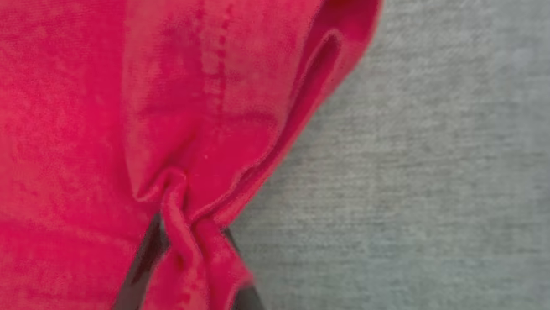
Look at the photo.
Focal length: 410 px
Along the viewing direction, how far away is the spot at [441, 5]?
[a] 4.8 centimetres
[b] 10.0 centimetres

b

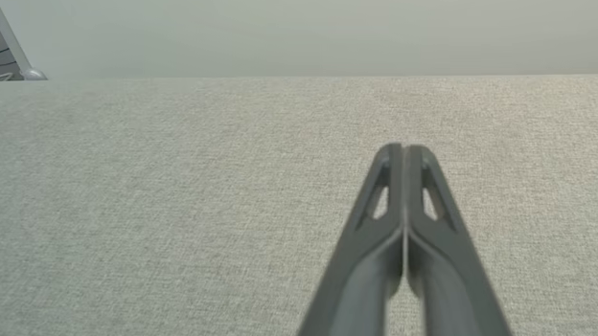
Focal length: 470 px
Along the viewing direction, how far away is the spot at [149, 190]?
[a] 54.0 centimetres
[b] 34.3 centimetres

b

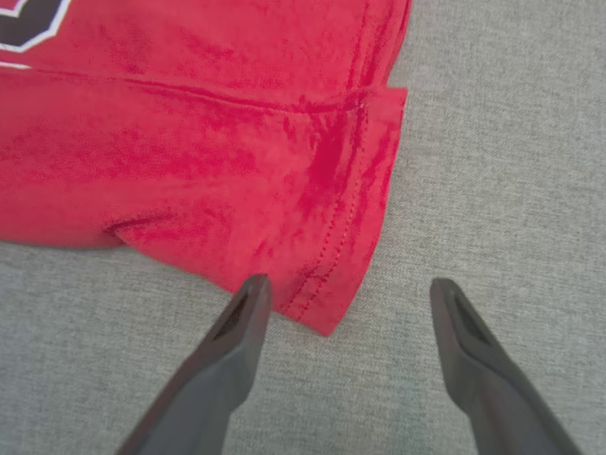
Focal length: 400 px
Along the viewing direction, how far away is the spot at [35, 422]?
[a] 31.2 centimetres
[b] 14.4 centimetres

b

